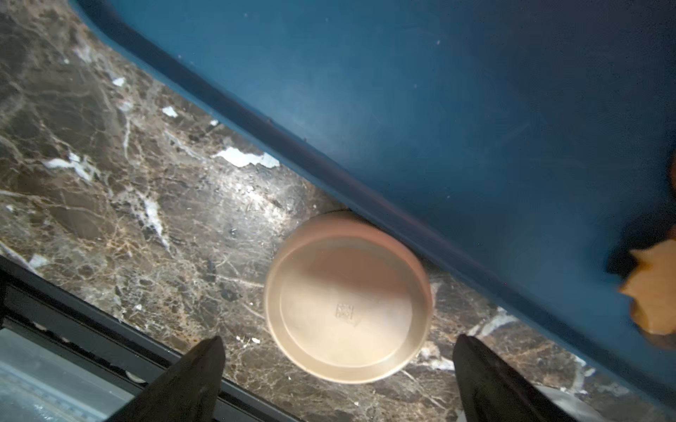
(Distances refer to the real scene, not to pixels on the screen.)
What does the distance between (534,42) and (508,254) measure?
0.263ft

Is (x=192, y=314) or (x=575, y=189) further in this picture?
(x=192, y=314)

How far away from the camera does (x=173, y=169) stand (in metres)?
0.12

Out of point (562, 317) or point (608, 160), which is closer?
point (608, 160)

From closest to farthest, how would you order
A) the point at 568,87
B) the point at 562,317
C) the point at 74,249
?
the point at 568,87, the point at 562,317, the point at 74,249

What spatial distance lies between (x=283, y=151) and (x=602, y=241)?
14.4 cm

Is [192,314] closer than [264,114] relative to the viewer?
No

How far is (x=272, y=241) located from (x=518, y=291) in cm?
12.5

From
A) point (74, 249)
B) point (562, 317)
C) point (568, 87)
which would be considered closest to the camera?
point (568, 87)

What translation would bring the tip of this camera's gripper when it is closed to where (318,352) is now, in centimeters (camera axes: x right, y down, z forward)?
(-0.8, 0.9, 1.7)

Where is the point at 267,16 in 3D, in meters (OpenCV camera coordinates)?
(-0.027, -0.074, 0.093)

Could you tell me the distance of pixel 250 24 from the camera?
0.310 feet

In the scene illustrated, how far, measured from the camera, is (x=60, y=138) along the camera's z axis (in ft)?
0.40

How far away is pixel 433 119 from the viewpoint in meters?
0.10

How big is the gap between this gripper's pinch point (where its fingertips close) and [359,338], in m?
0.02

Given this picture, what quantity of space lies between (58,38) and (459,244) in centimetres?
20.3

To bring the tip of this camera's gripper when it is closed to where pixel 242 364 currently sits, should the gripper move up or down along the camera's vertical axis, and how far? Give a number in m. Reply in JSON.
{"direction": "down", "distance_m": 0.039}

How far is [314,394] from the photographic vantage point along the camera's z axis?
15.5cm

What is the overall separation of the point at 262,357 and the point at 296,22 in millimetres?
168

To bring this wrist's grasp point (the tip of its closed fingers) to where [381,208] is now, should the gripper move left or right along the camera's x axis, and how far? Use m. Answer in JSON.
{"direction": "right", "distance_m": 0.021}

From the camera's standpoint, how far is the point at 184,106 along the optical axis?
0.362 ft

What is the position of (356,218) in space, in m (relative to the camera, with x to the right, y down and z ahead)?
(0.010, 0.001, 0.107)

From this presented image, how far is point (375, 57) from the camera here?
93mm

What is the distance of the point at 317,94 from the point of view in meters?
0.10

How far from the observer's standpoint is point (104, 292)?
14.9cm

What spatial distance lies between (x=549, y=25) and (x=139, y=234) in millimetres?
206

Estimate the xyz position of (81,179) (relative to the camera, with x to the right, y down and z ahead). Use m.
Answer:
(-0.136, -0.019, 0.127)
